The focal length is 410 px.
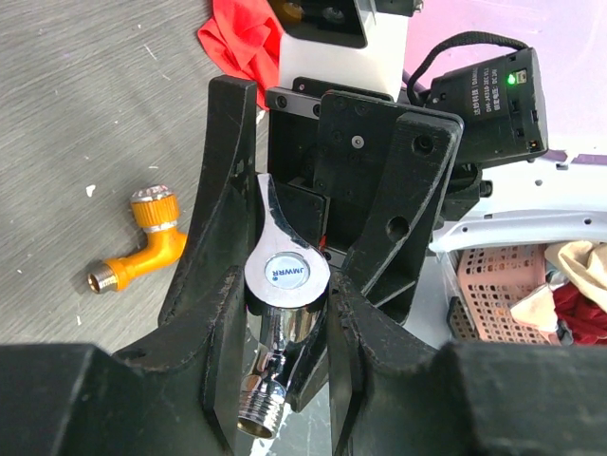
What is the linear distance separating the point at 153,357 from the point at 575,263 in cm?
84.7

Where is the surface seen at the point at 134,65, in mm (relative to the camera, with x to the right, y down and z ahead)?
(-158, -152, 376)

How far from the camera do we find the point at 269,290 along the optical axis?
0.131 metres

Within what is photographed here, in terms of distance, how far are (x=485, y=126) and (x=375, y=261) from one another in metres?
0.113

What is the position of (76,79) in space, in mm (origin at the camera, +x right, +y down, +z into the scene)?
(-190, -124, 334)

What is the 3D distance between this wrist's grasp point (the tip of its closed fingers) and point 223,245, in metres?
0.059

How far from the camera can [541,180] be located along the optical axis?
0.307m

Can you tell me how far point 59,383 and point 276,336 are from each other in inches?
4.26

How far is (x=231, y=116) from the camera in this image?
7.33 inches

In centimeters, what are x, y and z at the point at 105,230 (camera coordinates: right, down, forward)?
(-16.8, 0.2, 34.0)

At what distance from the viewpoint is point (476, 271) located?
89.0 cm

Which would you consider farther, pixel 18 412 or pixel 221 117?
pixel 221 117

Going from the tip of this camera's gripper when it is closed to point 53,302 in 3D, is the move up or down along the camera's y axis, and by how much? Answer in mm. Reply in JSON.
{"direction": "down", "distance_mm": 38}

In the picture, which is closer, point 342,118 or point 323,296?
point 323,296

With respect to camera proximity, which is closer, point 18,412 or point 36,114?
point 18,412

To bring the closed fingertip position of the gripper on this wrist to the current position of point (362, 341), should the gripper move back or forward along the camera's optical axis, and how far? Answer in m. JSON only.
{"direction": "back", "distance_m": 0.067}

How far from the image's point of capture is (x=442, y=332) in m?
0.847

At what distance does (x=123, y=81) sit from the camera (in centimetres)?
36.7

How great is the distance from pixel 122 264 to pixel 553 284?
2.566ft

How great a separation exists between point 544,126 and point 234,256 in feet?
0.579

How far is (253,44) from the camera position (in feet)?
1.542

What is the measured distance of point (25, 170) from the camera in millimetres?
298

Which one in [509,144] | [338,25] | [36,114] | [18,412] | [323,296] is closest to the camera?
[18,412]

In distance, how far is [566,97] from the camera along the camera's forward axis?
611mm

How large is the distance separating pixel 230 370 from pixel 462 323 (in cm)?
89.9

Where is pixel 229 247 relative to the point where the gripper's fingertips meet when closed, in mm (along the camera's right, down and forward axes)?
(-29, -9, 54)

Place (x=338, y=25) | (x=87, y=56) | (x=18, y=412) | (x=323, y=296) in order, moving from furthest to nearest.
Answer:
(x=87, y=56)
(x=338, y=25)
(x=323, y=296)
(x=18, y=412)
